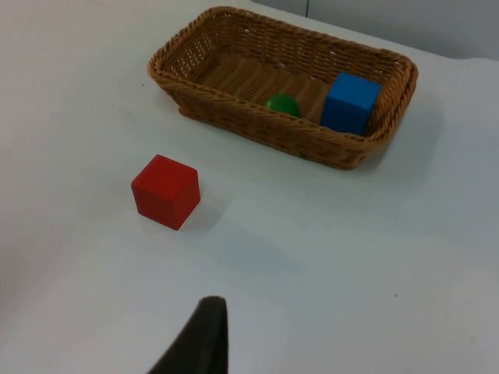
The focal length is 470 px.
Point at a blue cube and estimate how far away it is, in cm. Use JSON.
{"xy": [350, 101], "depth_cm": 51.7}
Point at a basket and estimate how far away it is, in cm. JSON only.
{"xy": [258, 125], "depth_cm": 53.8}
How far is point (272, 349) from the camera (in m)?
0.403
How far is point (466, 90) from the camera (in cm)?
64.6
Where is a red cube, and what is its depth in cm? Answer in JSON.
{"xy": [165, 191], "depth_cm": 45.2}
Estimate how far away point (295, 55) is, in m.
0.636
